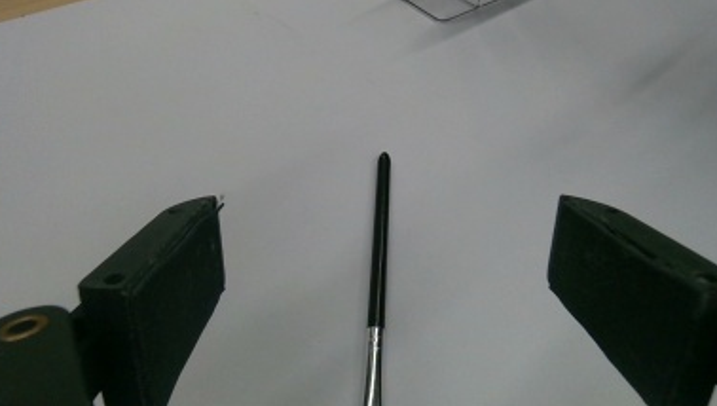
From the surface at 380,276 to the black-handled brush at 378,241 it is 0.018 m.
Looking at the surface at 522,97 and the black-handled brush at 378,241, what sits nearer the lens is the black-handled brush at 378,241.
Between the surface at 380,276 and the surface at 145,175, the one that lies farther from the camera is the surface at 145,175.
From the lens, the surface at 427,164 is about 0.238 m away.
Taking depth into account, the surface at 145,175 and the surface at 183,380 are 0.114 m apart.
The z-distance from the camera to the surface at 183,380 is 0.160 m.
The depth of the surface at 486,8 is 0.349 m.
